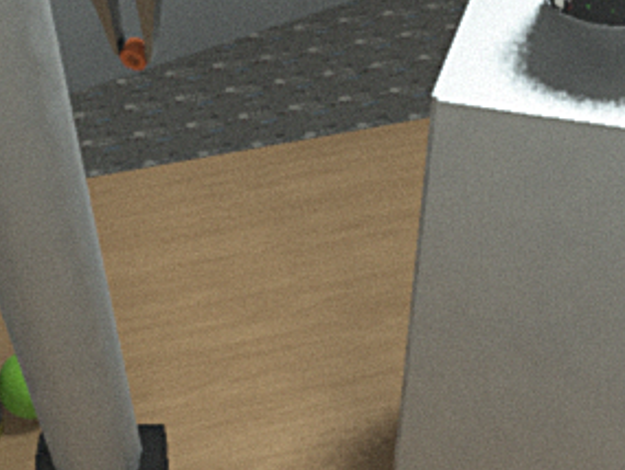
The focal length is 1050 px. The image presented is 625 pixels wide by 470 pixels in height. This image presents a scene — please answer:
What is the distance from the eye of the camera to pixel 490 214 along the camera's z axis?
0.601 m

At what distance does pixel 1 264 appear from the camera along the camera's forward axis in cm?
51.3

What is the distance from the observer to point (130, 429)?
0.676m

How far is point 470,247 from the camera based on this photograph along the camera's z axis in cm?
61.9

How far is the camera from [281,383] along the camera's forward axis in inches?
41.30

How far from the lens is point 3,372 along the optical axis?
3.204 ft
